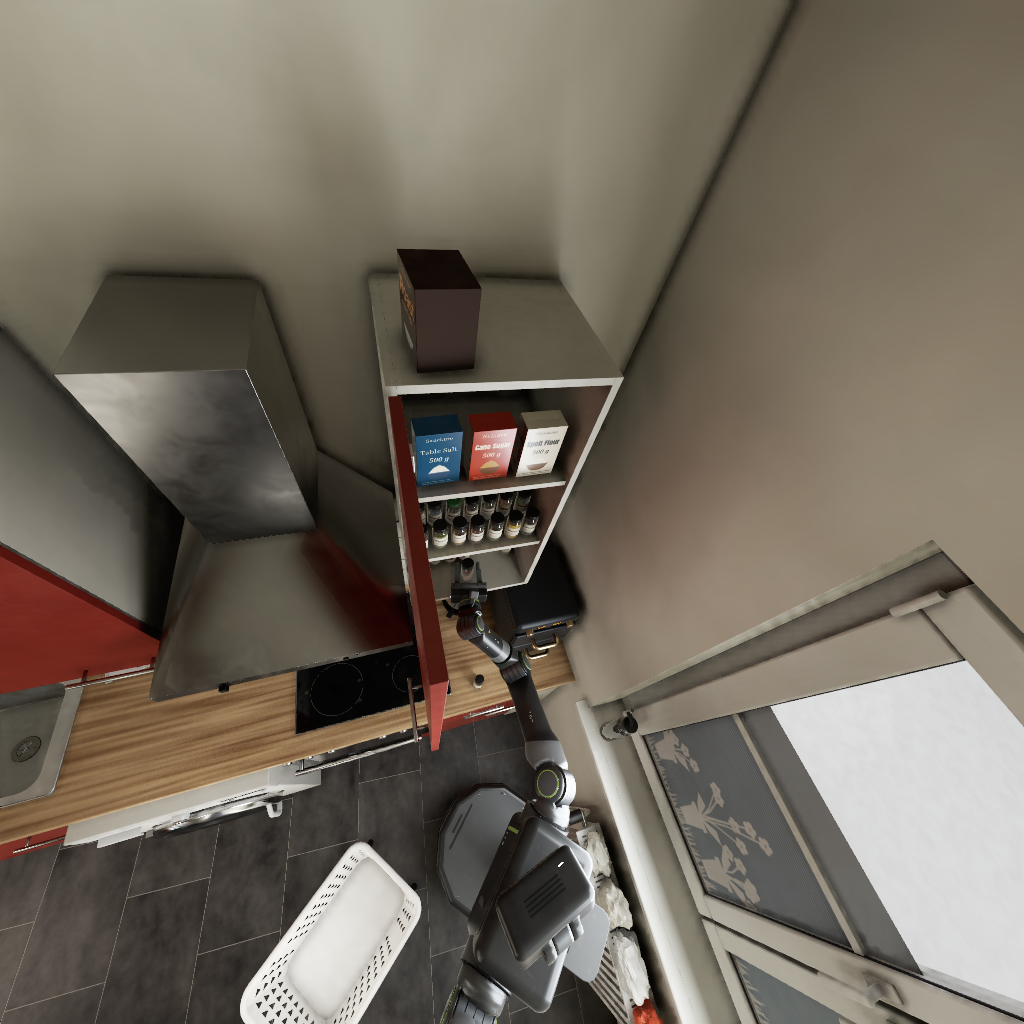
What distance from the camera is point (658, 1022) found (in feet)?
4.268

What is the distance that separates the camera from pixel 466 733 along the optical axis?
236.7 cm

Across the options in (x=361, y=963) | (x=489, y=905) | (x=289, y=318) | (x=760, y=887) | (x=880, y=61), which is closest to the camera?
(x=880, y=61)

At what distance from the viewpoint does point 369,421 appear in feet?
3.361

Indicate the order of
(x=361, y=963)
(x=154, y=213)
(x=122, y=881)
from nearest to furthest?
(x=154, y=213)
(x=361, y=963)
(x=122, y=881)

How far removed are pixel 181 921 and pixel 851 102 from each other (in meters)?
3.356

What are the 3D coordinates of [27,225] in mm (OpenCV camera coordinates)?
(-708, -419, 568)

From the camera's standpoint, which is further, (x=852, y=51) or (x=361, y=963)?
(x=361, y=963)

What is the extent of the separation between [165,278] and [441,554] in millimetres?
763

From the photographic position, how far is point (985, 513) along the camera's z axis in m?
0.472

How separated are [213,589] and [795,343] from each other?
1.255m

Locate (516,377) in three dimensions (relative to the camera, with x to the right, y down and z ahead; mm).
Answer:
(7, -217, 627)

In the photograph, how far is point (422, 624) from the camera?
38.1cm

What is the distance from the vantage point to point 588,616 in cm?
155.7

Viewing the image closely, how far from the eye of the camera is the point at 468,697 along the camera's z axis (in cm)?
165.1

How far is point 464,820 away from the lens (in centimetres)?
192.5

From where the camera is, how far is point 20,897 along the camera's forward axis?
5.660 ft

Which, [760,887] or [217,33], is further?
[760,887]

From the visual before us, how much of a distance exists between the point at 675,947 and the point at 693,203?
2.135 metres

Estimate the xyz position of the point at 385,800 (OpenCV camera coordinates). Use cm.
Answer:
(-69.1, 157.5, 212.3)

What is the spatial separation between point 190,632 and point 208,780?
0.903 m

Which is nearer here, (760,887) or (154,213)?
(154,213)

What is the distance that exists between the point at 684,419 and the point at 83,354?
1067 millimetres
